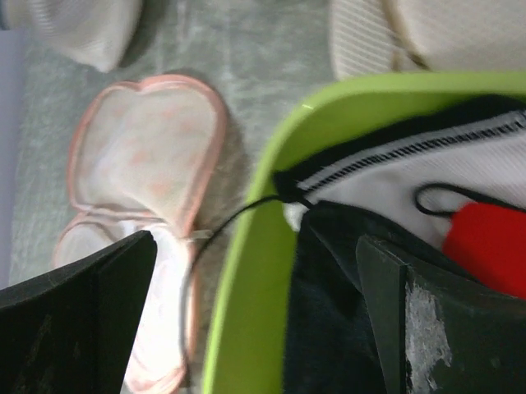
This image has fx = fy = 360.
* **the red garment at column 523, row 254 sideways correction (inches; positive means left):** -3.6
